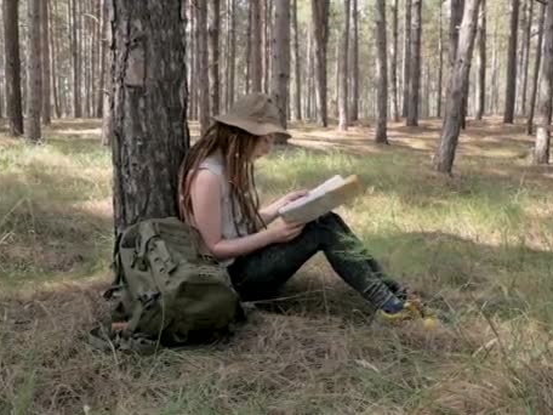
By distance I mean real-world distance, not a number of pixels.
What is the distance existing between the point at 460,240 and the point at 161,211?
2.82 m

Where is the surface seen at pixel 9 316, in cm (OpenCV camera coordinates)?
(-141, 57, 346)

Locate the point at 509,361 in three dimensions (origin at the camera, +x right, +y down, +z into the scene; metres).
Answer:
(0.86, 0.56, 2.49)

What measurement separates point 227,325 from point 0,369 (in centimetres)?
104

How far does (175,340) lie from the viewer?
120 inches

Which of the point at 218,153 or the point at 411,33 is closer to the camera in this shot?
the point at 218,153

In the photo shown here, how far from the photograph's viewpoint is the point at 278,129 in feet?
11.5

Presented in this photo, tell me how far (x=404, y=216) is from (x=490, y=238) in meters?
1.11

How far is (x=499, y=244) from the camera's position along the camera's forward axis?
5.39 metres

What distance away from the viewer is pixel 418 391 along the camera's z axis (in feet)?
7.88

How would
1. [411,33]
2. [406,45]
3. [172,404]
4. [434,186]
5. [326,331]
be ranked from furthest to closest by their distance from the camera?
[406,45] > [411,33] > [434,186] > [326,331] > [172,404]

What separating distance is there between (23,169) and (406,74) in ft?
55.4

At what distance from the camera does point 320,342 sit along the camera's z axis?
3.17 m

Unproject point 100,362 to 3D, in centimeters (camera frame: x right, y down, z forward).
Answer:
(-78, 68, 290)

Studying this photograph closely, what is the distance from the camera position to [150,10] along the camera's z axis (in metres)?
3.60

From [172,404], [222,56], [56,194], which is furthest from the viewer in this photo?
[222,56]

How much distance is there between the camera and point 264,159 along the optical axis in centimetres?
1046

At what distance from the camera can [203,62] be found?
1307cm

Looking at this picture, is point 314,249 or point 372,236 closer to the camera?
point 314,249

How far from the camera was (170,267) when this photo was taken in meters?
2.95

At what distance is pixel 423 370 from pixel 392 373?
5.0 inches

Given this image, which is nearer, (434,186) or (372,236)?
(372,236)

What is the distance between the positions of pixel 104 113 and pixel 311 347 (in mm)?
10317
